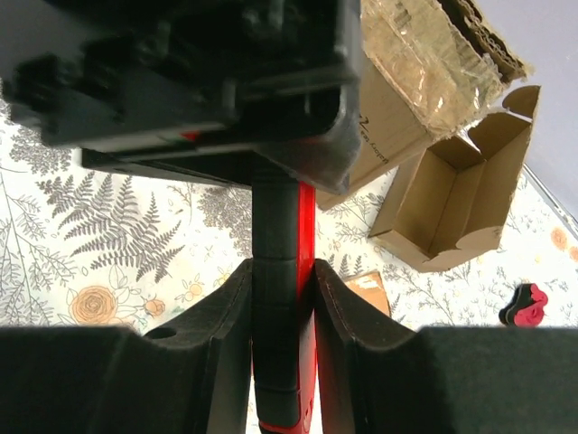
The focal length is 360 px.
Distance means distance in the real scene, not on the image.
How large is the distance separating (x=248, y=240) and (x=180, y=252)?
0.077m

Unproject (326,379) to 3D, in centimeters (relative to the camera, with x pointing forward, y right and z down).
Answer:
(9.0, 0.9, 4.0)

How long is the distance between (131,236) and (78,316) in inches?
3.57

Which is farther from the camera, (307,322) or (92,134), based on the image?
(307,322)

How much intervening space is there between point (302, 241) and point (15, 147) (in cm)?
37.4

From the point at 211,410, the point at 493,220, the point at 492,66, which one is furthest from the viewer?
the point at 493,220

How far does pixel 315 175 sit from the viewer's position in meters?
0.094

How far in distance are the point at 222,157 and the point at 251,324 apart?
0.053 m

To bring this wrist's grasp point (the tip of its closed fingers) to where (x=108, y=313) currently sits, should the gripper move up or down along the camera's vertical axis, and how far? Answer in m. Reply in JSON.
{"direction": "down", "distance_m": 0.072}

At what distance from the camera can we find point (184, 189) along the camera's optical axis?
1.314 feet

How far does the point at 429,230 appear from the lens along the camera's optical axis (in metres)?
0.489

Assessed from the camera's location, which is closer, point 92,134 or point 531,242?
point 92,134

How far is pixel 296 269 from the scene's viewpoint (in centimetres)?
12.0

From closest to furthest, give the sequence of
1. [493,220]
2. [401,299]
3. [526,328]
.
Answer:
[526,328] → [493,220] → [401,299]

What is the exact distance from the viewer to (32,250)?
0.341m

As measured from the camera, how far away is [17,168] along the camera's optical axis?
35.2cm

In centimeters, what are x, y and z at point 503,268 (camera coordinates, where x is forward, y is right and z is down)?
(52.3, 31.8, 7.0)

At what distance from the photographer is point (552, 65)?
1.597 ft

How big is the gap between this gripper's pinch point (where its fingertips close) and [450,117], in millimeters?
168

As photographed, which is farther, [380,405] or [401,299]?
[401,299]

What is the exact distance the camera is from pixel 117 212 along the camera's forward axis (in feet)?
1.223

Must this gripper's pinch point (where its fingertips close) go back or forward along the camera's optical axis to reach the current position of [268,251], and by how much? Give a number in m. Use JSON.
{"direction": "back", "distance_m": 0.030}

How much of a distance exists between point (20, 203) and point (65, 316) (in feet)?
0.395

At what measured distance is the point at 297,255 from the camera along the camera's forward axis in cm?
12.0

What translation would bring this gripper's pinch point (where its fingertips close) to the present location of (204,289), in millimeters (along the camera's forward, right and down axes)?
(234, -90, 55)

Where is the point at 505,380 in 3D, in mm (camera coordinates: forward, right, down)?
(30, 19, 14)

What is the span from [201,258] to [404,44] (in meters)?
0.281
